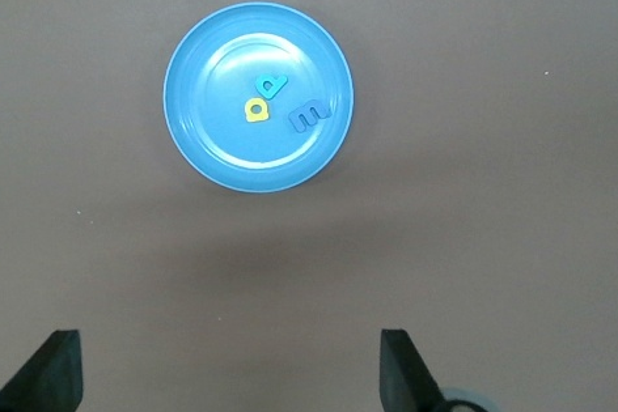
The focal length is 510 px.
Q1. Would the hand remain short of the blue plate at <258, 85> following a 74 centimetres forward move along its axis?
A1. No

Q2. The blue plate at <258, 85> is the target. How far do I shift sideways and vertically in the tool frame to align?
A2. Right 0.3 centimetres, up 9.7 centimetres

